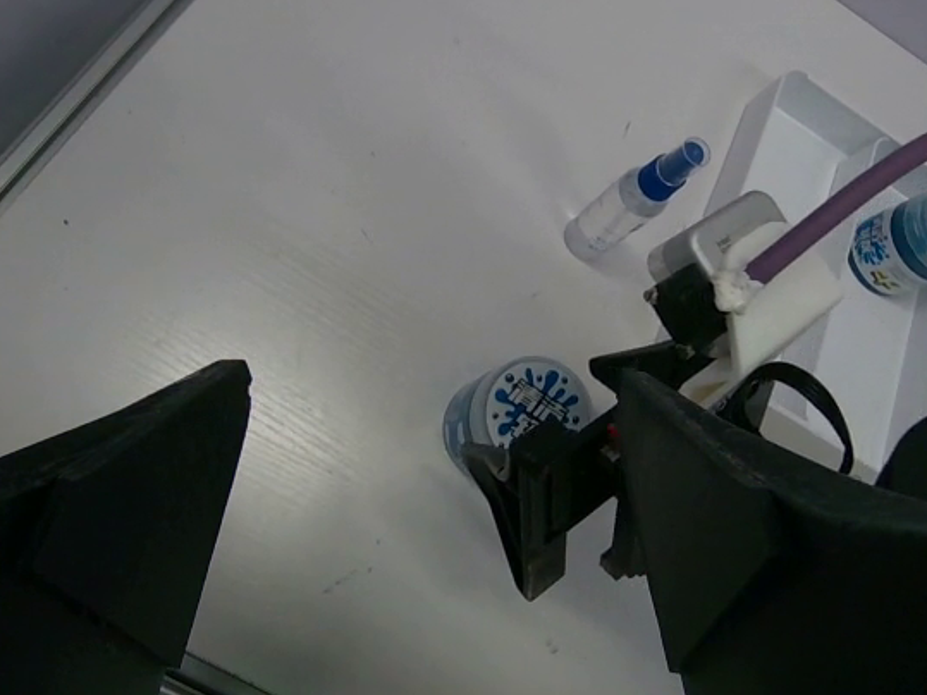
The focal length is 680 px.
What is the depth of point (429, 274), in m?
0.428
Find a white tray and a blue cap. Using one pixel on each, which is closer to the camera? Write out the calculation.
White tray: pixel (802, 143), depth ≈ 55.1 cm
Blue cap: pixel (664, 174), depth ≈ 36.5 cm
Compare the depths: 36.5 < 55.1
Answer: blue cap
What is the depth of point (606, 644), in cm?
39.6
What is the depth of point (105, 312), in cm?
36.8
